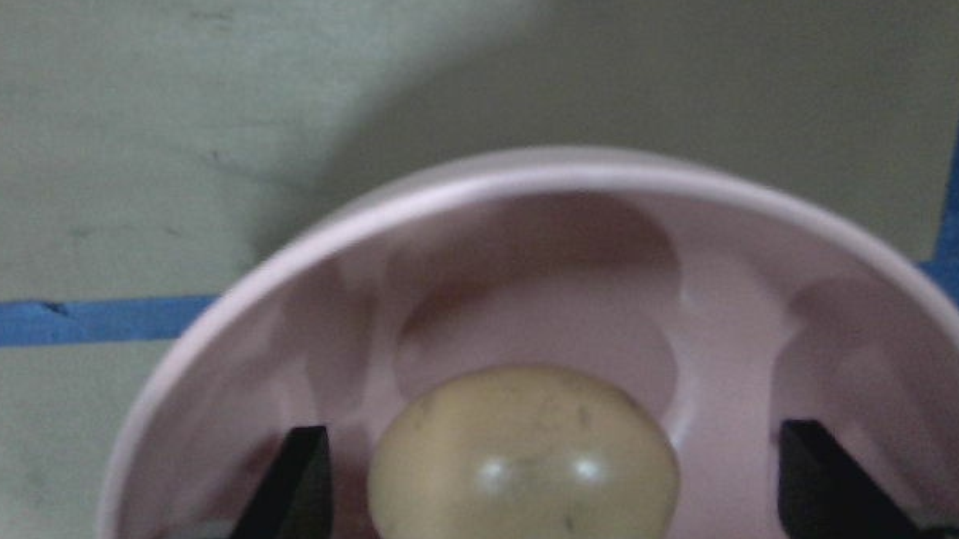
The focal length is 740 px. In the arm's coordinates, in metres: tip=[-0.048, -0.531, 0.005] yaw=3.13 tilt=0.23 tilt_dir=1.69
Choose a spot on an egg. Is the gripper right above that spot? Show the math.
Egg: at (512, 460)
Going straight down, the gripper lands at: (544, 418)
Offset right in the picture ≈ -0.010 m
Offset up in the picture ≈ 0.022 m (measured in the arm's xy plane; from this camera angle, the point appears below the landing spot)
Picture right, in the arm's axes = (cos(yaw), sin(yaw)) = (cos(3.13), sin(3.13)) = (-1.000, 0.012)
Picture up, in the arm's axes = (-sin(yaw), cos(yaw)) = (-0.012, -1.000)
Move = offset right × picture right + offset up × picture up = -0.010 × (-1.000, 0.012) + 0.022 × (-0.012, -1.000) = (0.010, -0.022) m
Target = tip + move = (-0.048, -0.531) + (0.010, -0.022) = (-0.038, -0.553) m
Distance to move = √(0.010² + (-0.022)²) = 0.024 m
Lined up (within 0.02 m)? 0.024 ≥ 0.02, so no
